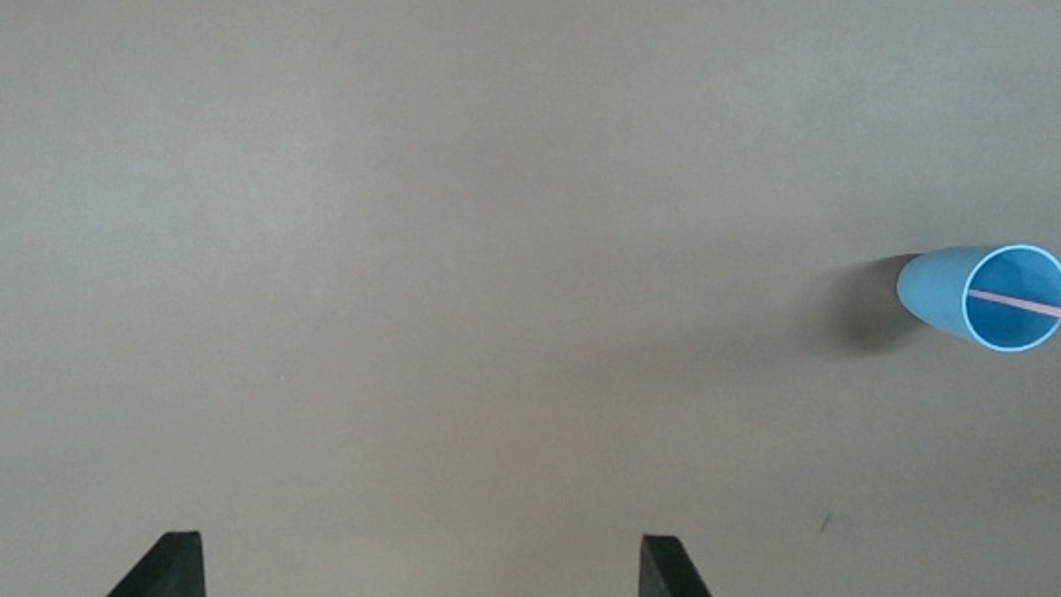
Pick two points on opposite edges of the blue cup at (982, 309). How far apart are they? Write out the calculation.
Physical size ≈ 7.6 cm
Edges: (982, 247), (982, 344)
Size in the image = 344 - 247 = 97 px
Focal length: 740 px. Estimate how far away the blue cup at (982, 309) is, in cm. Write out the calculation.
Depth = focal length · physical size / size in the image = 740 · 7.6 / 97 = 58.0 cm
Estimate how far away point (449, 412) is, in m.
0.640
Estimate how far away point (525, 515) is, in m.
0.651
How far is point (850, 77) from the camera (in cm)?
61.0
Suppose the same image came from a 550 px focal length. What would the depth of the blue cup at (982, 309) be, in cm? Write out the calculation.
Depth = focal length · physical size / size in the image = 550 · 7.6 / 97 = 43.1 cm
